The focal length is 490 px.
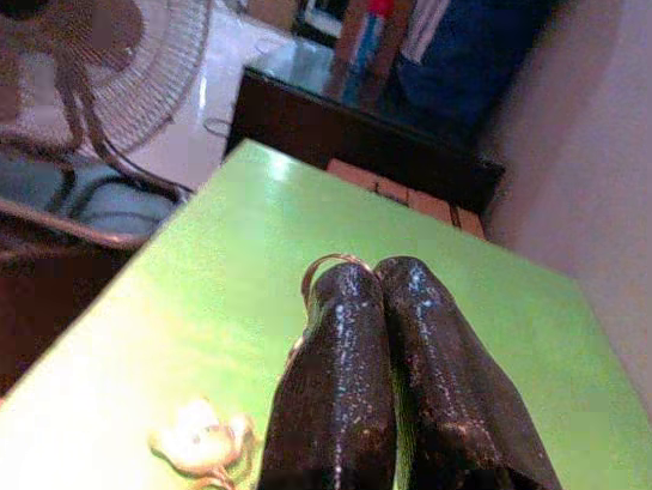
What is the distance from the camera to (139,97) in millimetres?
705

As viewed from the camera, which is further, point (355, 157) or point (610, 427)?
point (355, 157)

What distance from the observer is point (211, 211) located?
0.434 meters

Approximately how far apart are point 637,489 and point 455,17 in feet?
2.978

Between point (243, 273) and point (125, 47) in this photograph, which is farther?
point (125, 47)

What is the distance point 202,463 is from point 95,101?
0.649 m

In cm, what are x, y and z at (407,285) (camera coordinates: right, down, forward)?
(1.4, 0.7, 8.2)

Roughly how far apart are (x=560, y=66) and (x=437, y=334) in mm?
944

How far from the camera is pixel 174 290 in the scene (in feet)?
1.117

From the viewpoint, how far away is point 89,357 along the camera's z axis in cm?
27.5

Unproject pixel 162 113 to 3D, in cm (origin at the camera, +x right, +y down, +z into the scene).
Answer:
(-22.6, -18.2, 68.4)

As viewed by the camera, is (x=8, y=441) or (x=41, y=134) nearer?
(x=8, y=441)

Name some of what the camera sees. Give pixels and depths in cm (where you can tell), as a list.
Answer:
- charm (203,445): 23.5 cm
- metal ring (323,265)

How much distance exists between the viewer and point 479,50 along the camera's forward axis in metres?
1.002

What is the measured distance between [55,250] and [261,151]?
0.346m

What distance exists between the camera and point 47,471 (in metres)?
0.220

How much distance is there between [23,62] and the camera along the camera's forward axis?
2.208ft

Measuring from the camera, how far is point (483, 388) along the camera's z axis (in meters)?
0.063
